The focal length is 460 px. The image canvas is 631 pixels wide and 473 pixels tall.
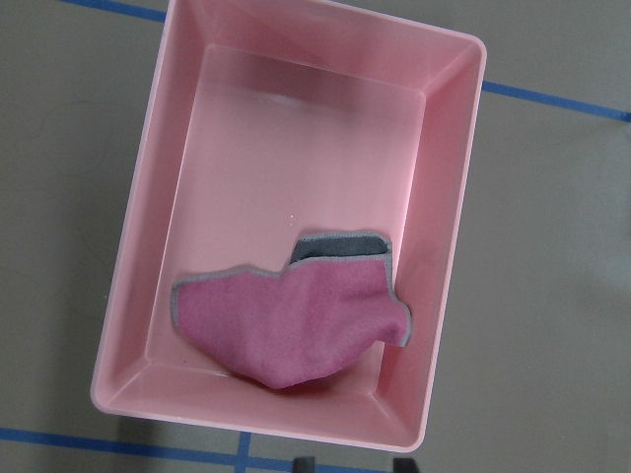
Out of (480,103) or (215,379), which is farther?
(480,103)

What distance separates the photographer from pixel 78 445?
41.2cm

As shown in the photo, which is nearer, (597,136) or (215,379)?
(215,379)

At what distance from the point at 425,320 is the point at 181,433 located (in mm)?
248

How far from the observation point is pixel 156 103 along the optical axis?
33.4 centimetres

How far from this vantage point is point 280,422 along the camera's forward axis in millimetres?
350

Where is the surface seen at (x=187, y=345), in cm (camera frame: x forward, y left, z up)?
(42.4, 12.0, -10.3)

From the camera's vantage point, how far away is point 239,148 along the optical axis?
1.431 feet

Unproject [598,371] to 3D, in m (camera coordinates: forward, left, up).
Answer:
(0.474, -0.294, -0.142)

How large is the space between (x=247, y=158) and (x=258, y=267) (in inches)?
4.15

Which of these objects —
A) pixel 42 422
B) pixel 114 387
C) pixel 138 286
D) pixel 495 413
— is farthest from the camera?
pixel 495 413

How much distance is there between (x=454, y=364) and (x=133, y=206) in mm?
334

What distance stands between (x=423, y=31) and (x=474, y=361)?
1.029 feet

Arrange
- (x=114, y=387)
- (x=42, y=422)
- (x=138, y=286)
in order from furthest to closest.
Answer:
1. (x=42, y=422)
2. (x=138, y=286)
3. (x=114, y=387)

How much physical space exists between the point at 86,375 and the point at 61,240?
0.12 meters

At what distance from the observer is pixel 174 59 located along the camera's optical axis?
35.6 cm

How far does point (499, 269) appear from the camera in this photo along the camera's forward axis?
46.4 cm

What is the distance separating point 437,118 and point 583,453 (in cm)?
37.5

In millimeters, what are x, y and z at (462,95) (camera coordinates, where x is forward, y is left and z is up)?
(382, -123, 117)

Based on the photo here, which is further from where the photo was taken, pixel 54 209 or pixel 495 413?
pixel 495 413

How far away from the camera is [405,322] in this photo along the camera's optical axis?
0.40m

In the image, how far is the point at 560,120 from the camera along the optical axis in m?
0.48

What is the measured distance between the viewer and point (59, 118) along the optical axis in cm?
41.9
